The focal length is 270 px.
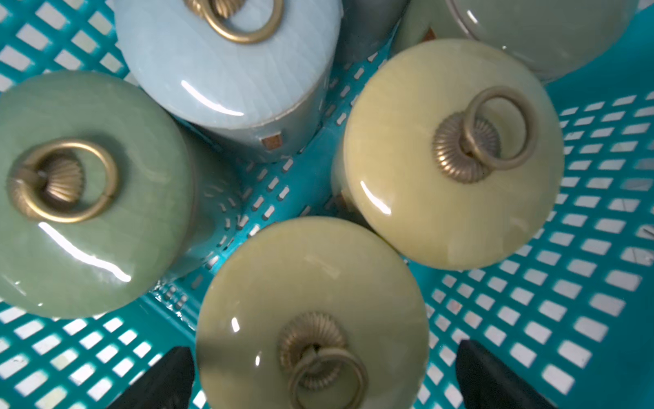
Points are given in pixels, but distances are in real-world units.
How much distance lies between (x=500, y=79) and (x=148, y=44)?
0.120 metres

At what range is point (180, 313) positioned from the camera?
174 millimetres

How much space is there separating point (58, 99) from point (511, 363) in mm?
200

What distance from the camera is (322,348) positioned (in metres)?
0.077

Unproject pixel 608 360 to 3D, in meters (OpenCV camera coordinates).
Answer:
(0.099, 0.051, 0.103)

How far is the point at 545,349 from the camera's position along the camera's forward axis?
120mm

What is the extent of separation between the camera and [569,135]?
17.1cm

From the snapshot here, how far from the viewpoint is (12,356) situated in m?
0.114

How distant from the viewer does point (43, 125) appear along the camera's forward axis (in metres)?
0.083

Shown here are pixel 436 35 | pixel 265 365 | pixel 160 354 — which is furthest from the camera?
pixel 160 354

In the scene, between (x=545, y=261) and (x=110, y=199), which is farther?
(x=545, y=261)

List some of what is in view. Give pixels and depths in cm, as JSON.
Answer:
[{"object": "green canister", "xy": [66, 194], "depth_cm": 7.9}]

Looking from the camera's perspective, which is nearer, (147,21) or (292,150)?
(147,21)

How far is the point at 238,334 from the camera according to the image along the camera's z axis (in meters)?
0.079

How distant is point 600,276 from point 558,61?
0.272 ft

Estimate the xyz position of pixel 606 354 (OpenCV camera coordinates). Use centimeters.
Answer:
(10.0, 5.0, 10.4)

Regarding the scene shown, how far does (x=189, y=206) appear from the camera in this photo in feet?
0.306

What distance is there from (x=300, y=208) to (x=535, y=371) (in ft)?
0.443
